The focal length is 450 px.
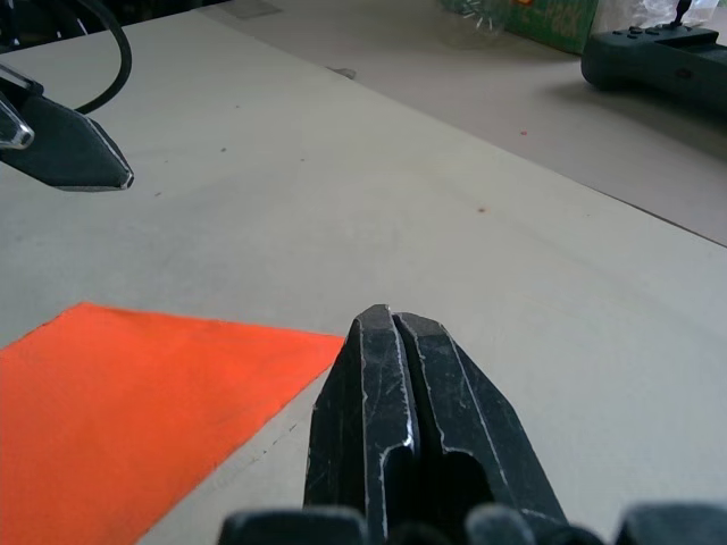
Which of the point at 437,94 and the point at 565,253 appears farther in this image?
the point at 437,94

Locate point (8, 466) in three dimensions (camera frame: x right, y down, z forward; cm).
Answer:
(-12.1, 6.6, 14.7)

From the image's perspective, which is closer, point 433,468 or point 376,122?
point 433,468

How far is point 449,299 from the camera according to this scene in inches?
7.50

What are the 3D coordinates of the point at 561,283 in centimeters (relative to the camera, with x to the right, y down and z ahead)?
(8.5, 0.5, 19.2)

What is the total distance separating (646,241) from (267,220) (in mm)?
187

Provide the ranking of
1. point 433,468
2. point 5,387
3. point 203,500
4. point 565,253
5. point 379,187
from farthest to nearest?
point 379,187, point 565,253, point 5,387, point 203,500, point 433,468

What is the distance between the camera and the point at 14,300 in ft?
0.668

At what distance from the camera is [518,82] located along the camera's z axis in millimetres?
338

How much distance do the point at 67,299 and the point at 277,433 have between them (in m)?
0.127

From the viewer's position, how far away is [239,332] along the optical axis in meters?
0.184

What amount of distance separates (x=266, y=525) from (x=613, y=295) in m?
0.181

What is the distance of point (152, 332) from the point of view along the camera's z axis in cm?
18.6

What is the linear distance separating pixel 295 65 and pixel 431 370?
1.248ft

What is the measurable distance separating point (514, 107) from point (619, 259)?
156 mm

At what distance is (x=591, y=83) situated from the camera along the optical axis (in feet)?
1.044

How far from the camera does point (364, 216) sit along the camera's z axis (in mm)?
234

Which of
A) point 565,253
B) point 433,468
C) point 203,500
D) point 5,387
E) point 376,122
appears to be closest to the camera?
point 433,468

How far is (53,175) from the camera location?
16.3 cm

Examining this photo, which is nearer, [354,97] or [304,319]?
[304,319]

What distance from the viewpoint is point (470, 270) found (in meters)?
0.201

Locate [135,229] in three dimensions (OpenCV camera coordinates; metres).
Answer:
(-0.124, -0.022, 0.237)

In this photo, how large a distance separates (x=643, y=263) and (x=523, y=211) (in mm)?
60
